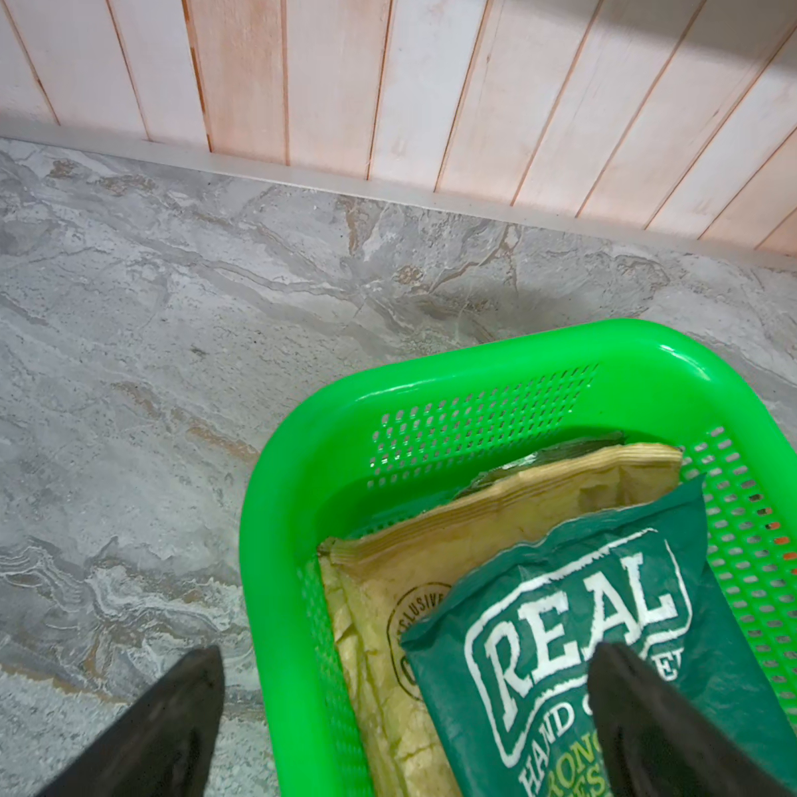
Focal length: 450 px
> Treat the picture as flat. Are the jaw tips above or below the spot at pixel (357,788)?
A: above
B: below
A
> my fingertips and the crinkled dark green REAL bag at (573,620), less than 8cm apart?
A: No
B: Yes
A
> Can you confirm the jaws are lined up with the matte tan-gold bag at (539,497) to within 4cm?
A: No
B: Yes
A
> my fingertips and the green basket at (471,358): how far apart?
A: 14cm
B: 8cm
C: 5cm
A
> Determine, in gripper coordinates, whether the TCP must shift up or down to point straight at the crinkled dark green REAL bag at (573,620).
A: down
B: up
A
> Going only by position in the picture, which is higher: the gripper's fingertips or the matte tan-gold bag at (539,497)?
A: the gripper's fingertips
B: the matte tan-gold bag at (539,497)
B
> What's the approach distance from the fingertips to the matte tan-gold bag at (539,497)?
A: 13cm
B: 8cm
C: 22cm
A
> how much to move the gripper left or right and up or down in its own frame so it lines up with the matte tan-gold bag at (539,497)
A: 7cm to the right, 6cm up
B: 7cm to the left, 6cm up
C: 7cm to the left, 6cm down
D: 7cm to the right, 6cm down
D
